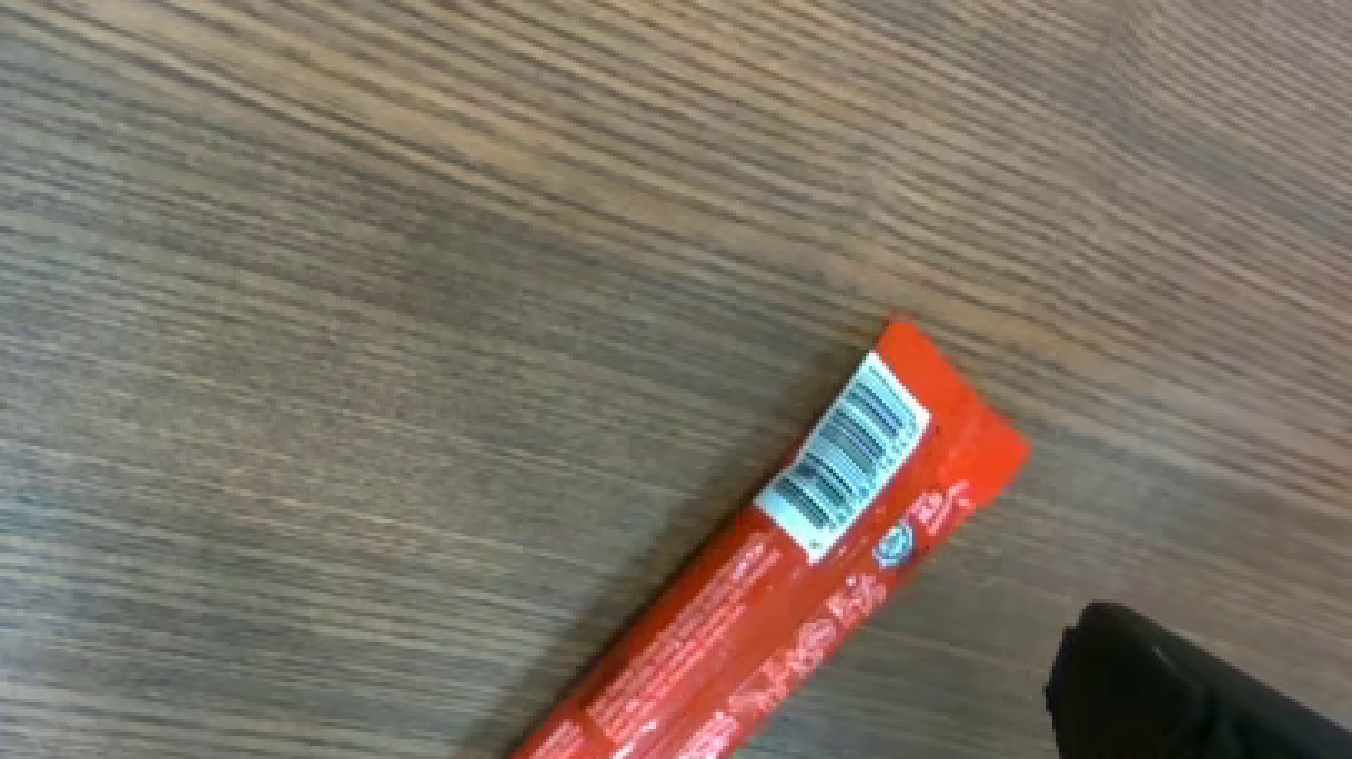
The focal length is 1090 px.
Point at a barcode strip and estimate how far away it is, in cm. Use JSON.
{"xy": [867, 434], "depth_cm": 17.7}
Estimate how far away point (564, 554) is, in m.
0.175
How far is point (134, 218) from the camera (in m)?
0.150
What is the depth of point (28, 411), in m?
0.150
